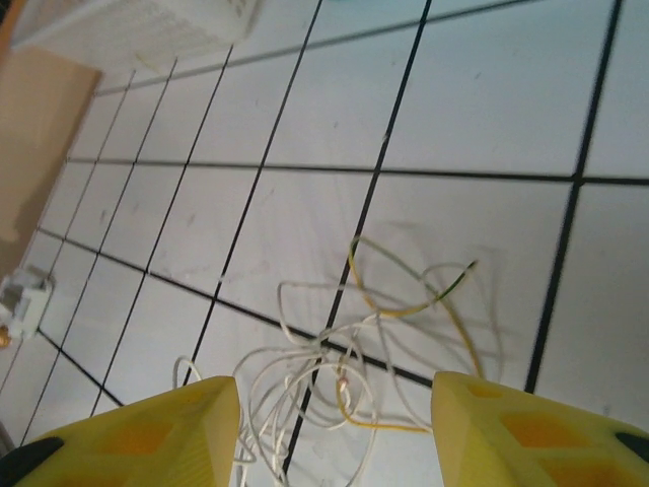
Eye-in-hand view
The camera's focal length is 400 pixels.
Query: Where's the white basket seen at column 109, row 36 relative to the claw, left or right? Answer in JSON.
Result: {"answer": "left"}
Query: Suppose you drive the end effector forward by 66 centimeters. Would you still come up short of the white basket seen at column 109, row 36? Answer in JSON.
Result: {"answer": false}
